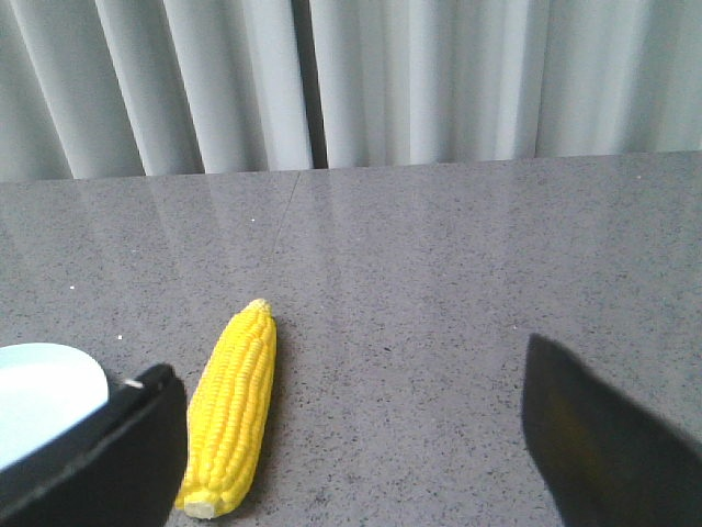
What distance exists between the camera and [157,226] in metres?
0.639

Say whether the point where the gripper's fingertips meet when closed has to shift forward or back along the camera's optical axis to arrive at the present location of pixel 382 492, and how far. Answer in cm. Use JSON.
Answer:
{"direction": "forward", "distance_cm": 21.1}

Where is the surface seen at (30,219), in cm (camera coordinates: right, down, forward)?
(-39.7, -4.0, 68.2)

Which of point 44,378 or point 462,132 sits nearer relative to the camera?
point 44,378

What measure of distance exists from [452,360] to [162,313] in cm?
26.3

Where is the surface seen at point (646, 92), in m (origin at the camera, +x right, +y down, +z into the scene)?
(0.372, -0.196, 0.678)

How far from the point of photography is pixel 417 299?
483 millimetres

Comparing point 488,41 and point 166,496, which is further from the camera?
point 488,41

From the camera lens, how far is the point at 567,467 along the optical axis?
0.098 meters

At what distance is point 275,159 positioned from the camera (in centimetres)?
75.5

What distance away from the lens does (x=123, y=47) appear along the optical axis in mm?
670

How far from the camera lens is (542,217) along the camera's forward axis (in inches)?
23.10

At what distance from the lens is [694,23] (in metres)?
0.624

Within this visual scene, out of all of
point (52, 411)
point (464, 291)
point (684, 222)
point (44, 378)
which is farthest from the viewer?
point (684, 222)

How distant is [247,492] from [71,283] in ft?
1.064

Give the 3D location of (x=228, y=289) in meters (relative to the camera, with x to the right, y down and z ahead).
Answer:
(-0.114, 0.037, 0.519)

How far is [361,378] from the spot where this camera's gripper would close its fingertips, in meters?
0.298

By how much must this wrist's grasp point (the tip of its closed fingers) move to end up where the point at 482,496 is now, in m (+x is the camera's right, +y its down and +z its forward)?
(0.076, 0.113, 0.204)

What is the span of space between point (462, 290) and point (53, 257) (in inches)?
17.29

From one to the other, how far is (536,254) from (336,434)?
27.9 cm

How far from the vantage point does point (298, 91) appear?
2.271 ft

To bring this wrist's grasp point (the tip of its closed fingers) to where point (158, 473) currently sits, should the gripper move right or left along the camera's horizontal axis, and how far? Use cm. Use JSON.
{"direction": "left", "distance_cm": 3.8}

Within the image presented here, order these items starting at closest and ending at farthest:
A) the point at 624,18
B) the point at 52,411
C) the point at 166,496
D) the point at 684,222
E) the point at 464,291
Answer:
the point at 166,496 < the point at 52,411 < the point at 464,291 < the point at 684,222 < the point at 624,18

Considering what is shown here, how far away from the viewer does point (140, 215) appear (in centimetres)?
66.4

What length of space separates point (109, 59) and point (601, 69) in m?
0.622

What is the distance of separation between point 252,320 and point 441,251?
0.221m

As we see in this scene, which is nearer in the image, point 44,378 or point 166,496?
point 166,496
